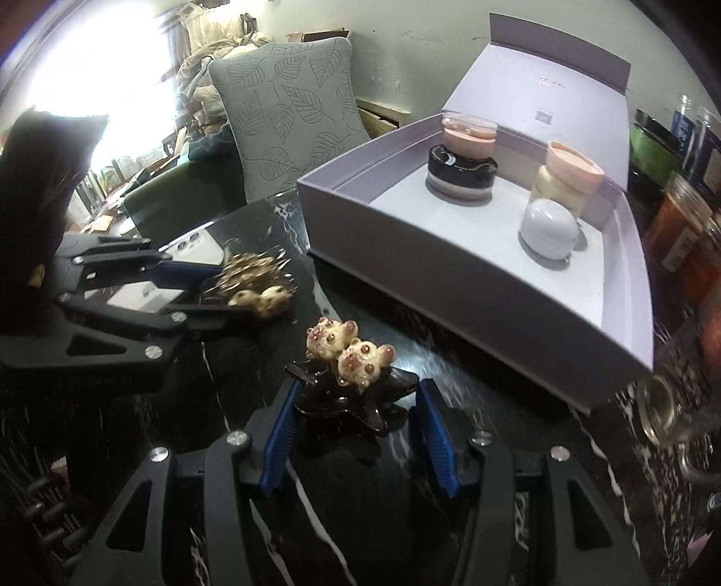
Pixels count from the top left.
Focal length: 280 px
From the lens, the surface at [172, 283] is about 147 mm away.
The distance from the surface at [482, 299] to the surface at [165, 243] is 1102 mm.
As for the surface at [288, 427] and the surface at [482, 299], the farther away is the surface at [482, 299].
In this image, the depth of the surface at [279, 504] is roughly 108 mm.
